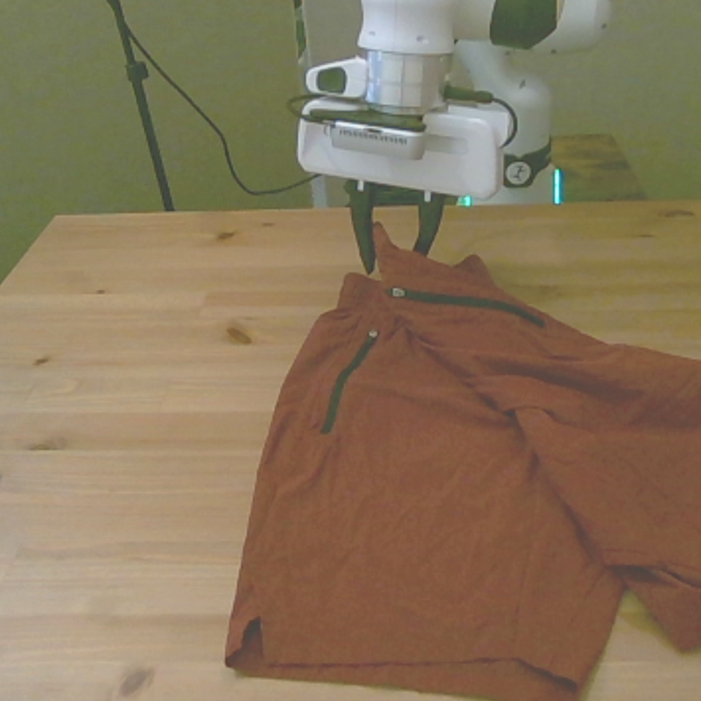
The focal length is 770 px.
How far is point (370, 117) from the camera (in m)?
0.707
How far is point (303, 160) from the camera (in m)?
0.755
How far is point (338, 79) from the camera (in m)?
0.696
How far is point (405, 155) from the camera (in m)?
0.716
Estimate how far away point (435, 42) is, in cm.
66.6
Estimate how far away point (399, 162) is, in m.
0.721
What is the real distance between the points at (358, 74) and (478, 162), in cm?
13.3
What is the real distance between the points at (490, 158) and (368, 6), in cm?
16.9
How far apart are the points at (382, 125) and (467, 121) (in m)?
0.082
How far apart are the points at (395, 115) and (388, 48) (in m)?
0.061
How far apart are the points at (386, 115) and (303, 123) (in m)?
0.088
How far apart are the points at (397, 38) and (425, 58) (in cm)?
2.9
